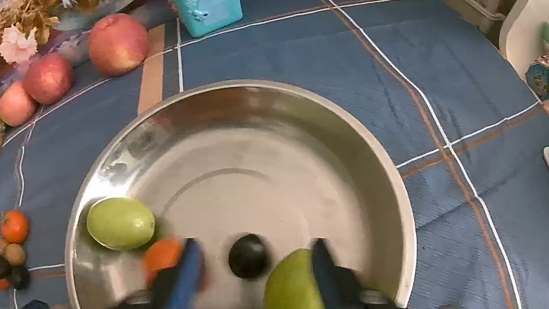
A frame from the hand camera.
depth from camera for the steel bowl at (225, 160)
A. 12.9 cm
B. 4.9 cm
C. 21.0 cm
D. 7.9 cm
C
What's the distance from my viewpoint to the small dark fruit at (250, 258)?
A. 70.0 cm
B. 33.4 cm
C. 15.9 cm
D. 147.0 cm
C
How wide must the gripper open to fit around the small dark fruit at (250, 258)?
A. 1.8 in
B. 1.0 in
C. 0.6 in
B
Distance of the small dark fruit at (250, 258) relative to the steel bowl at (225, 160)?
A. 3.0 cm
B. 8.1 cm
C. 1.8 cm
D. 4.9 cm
B
